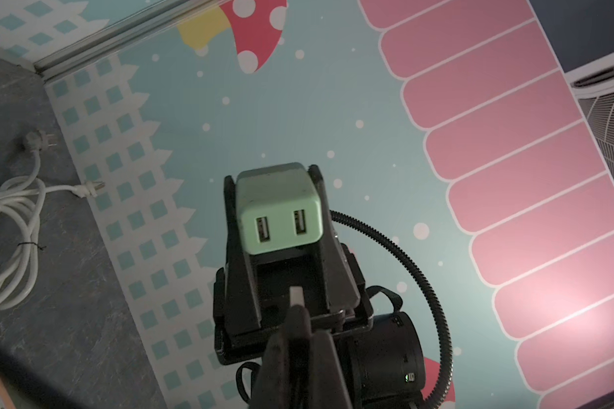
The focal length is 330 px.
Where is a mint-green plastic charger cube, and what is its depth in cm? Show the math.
Position in the image: (275, 192)
Opposite edges: (236, 215), (319, 200)
Apparent size = sqrt((319 - 236)^2 + (215 - 200)^2) = 84 px
Real size: about 4.0 cm
Distance = focal length * real size / apparent size = 330 * 4.0 / 84 = 15.7 cm
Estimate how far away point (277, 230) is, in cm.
16.2
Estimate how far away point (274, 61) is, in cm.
67.6
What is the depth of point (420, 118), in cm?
64.9
